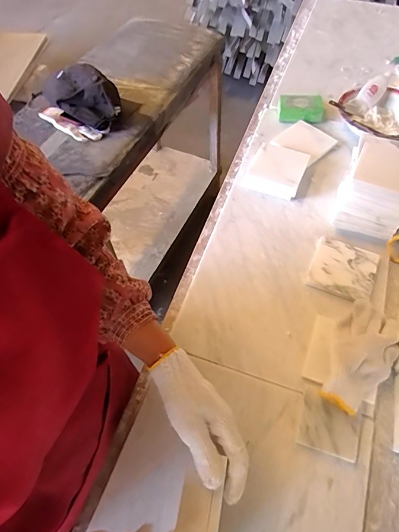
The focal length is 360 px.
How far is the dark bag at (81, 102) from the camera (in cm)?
91.6
